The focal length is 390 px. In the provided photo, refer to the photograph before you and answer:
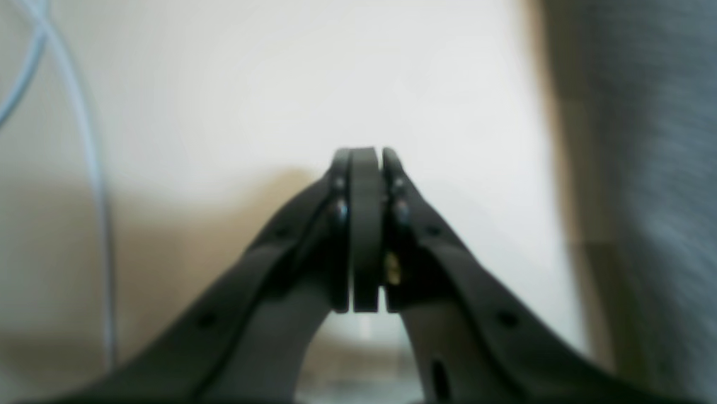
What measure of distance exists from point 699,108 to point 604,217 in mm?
44

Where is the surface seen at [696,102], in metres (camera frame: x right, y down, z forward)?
(0.107, -0.032, 0.119)

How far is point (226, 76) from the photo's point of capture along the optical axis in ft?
0.512

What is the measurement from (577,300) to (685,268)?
0.110 ft

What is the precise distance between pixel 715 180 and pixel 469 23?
0.096 m

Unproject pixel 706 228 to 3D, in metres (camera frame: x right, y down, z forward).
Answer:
(0.111, 0.008, 0.120)

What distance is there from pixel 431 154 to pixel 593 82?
60mm

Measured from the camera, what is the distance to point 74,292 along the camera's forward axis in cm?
17.0

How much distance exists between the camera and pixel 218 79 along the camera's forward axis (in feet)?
0.514

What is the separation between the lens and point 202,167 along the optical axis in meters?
0.159

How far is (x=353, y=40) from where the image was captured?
14.7 cm

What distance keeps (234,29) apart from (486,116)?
10.6 cm

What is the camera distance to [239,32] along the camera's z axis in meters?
0.154

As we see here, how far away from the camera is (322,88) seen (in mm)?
150

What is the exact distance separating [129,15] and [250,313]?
0.526 feet

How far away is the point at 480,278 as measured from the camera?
7.1cm

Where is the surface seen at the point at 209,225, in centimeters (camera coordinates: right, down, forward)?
(-6.1, 0.9, 15.9)

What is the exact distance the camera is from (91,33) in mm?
167
